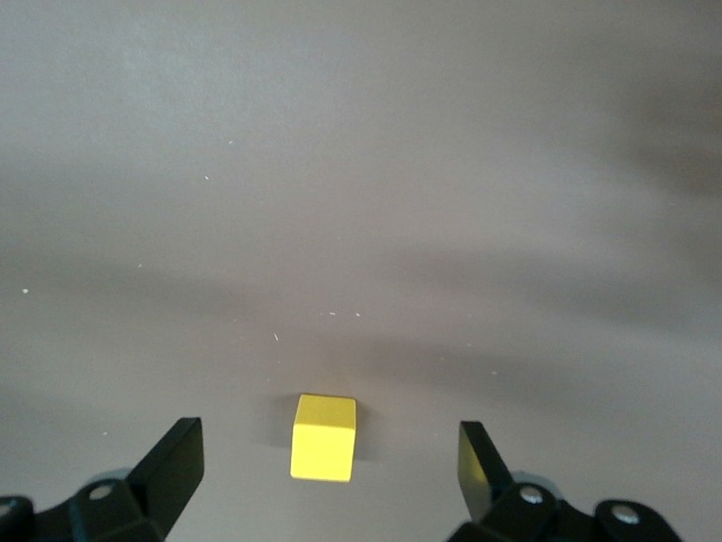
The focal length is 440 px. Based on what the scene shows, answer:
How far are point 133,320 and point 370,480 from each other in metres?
0.26

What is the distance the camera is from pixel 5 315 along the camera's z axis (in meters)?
0.38

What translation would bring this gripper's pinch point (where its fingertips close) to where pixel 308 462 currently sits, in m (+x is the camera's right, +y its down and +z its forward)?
(-0.034, 0.094, 0.188)

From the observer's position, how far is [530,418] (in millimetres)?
391

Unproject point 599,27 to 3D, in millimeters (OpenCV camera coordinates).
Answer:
(168, -175, 309)

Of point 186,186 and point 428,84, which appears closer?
point 428,84

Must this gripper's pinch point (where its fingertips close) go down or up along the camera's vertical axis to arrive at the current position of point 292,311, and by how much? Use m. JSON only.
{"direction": "up", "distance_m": 0.027}

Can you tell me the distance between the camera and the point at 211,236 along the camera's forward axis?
35.4 centimetres

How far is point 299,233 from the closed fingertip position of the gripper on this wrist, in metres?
0.21

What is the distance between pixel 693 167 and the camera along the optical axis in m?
0.33

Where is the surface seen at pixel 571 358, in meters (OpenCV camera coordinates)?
(0.179, 0.074, 0.375)

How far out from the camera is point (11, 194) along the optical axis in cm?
34.9

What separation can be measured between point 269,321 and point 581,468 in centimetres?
31.8

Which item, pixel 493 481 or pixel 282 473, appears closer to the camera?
pixel 493 481

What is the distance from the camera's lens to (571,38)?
1.020 ft

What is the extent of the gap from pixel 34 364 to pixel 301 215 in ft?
0.92

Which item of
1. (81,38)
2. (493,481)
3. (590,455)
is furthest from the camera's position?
(590,455)

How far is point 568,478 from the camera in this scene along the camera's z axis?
407 millimetres

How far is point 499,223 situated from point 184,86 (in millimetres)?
263

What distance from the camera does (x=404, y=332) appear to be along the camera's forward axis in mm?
372

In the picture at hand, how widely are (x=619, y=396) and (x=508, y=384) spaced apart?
0.330 ft

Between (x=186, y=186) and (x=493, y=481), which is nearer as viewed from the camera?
(x=493, y=481)

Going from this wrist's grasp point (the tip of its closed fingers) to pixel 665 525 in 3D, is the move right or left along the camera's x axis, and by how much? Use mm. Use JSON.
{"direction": "right", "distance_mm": 76}

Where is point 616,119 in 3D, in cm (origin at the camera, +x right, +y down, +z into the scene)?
(18.9, -11.5, 32.4)

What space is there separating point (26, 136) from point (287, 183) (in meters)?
0.21

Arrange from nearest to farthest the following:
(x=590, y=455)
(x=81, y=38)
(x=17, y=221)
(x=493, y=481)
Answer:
(x=493, y=481), (x=81, y=38), (x=17, y=221), (x=590, y=455)

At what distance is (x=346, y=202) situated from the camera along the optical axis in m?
0.34
